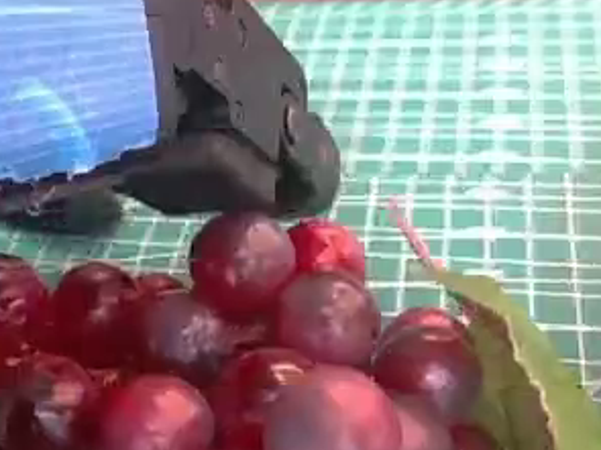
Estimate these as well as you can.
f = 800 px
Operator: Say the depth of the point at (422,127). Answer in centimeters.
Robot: 25
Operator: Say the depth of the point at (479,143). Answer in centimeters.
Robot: 24
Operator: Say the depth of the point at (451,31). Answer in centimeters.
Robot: 29
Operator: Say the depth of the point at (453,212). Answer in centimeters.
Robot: 22
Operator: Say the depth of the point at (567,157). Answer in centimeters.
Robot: 24
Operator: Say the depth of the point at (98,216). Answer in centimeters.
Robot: 22
